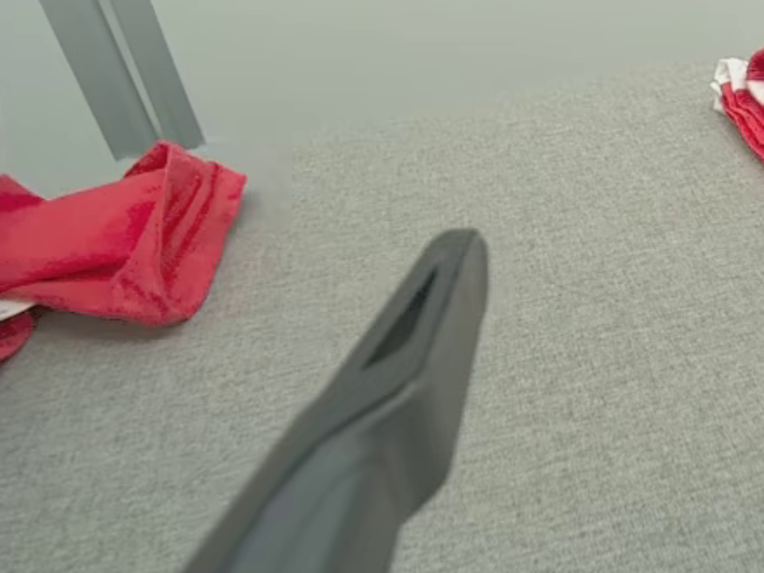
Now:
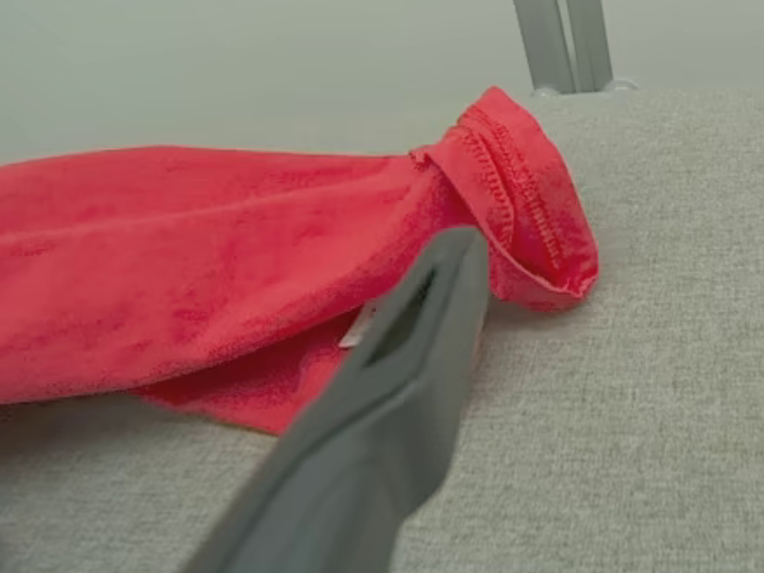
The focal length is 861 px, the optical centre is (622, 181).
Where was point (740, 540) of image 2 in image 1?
[152, 570]
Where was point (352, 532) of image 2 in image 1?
on the gripper
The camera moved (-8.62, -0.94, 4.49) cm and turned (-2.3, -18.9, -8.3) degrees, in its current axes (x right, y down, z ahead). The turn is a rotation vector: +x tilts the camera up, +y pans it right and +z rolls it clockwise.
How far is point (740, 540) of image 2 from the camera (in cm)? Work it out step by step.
Same point in image 1: (152, 570)
Lens distortion: small
Corrected for the turn = (152, 570) rotated by (2.3, 18.9, 8.3) degrees = (437, 444)
Shift in x = 437 − 740 = -303 px
Pixels from centre = 437 − 622 = -185 px
Depth = (focal length × move right − pixels from centre × move ahead) / shift = (861 × (-8.62) − (-185) × 4.49) / (-303) = (-7421.82 − (-830.65)) / (-303) = -6591.17 / (-303) = 21.8 cm
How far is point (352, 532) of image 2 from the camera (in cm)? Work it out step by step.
Same point in image 1: it moves with the camera, so can't triangulate
Depth by eye ≈ 6.9 cm
